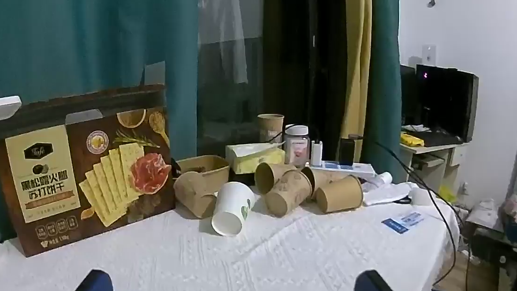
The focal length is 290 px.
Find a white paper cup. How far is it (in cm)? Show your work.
Location: (234, 204)
Edges: (219, 234), (243, 184)
Apparent span = √((243 − 219)² + (234 − 184)²) = 55 px
Physical span ≈ 10.3 cm
Depth = focal length × physical span / apparent span = 290 × 10.3 / 55 = 54.3 cm
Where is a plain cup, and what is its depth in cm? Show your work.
Location: (343, 193)
Edges: (336, 180), (341, 210)
Apparent span = √((341 − 336)² + (210 − 180)²) = 30 px
Physical span ≈ 6.1 cm
Depth = focal length × physical span / apparent span = 290 × 6.1 / 30 = 59.0 cm
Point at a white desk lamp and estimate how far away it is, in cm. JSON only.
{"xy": [0, 109], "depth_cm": 29.2}
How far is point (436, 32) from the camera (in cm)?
151.1
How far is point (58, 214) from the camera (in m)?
0.445
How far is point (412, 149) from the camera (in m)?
1.128
